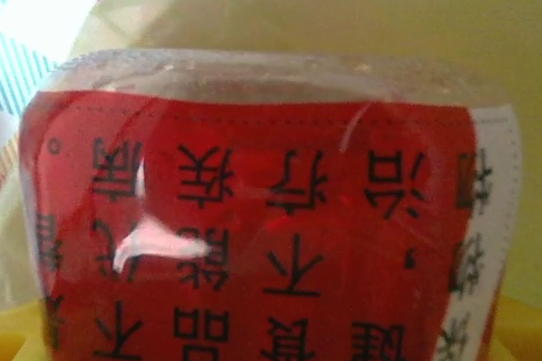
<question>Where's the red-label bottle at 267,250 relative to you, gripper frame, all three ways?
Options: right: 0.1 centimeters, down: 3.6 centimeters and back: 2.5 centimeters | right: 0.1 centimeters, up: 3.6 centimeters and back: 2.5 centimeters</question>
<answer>right: 0.1 centimeters, up: 3.6 centimeters and back: 2.5 centimeters</answer>
